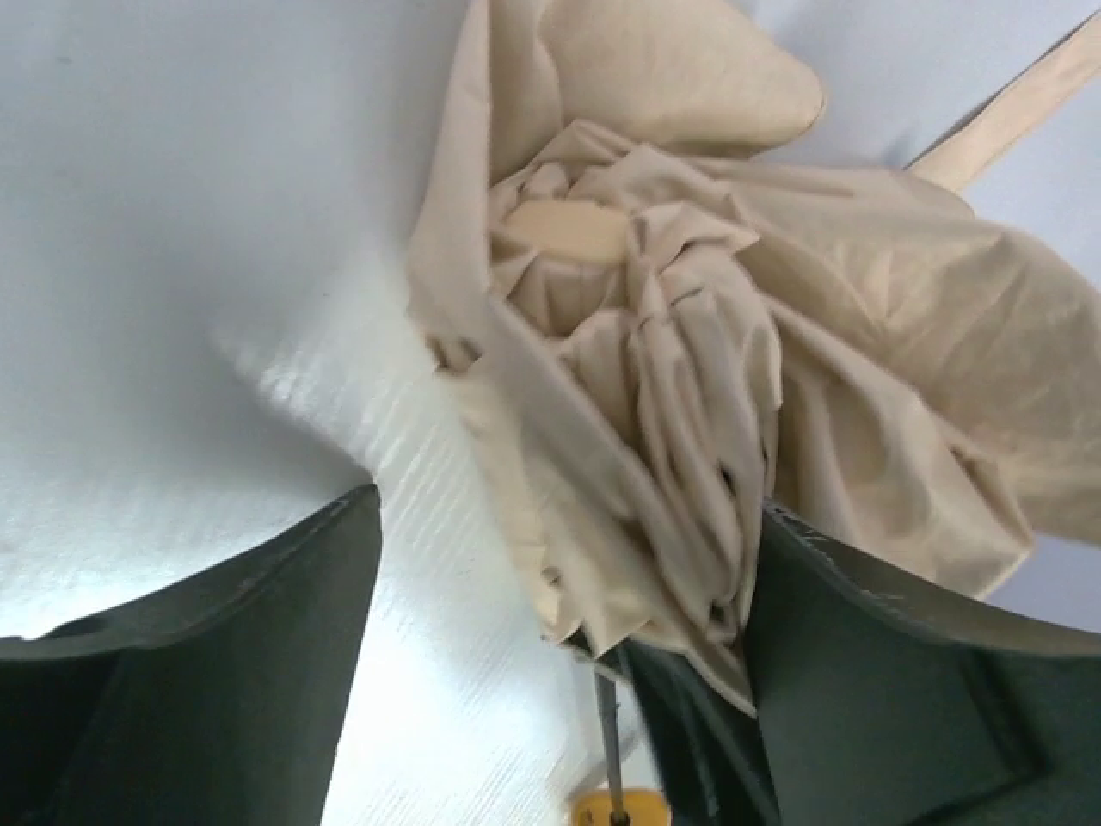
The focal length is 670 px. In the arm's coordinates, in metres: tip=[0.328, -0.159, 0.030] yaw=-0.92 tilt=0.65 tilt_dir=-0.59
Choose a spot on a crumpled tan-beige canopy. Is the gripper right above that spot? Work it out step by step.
Crumpled tan-beige canopy: at (671, 379)
Going straight down, the gripper lands at: (490, 439)
Error right in the picture ≈ 0.005 m
Error up in the picture ≈ 0.046 m
Picture right, in the arm's axes = (cos(yaw), sin(yaw)) = (cos(-0.92), sin(-0.92)) = (0.606, -0.796)
Picture up, in the arm's axes = (-sin(yaw), cos(yaw)) = (0.796, 0.606)
Move = error right × picture right + error up × picture up = 0.005 × (0.606, -0.796) + 0.046 × (0.796, 0.606) = (0.040, 0.024) m
Target = tip + move = (0.328, -0.159) + (0.040, 0.024) = (0.368, -0.135) m
Distance to move = √(0.040² + 0.024²) = 0.047 m
Lined up (within 0.02 m)? 0.047 ≥ 0.02, so no
